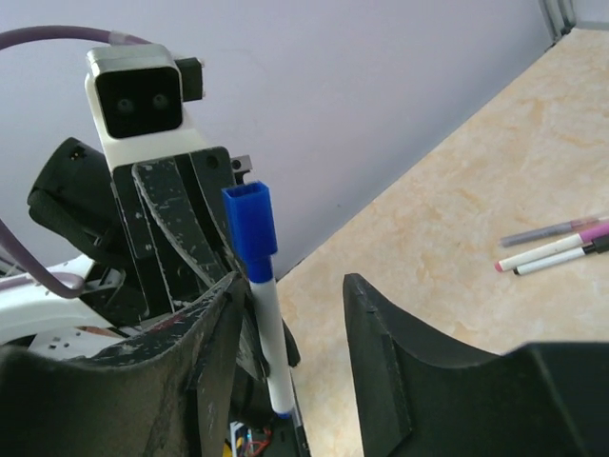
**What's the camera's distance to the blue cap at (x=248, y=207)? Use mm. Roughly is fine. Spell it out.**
One hundred thirteen millimetres.

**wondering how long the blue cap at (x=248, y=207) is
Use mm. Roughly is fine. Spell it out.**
Thirty-three millimetres.

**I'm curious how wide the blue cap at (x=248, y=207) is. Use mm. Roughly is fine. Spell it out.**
Fourteen millimetres.

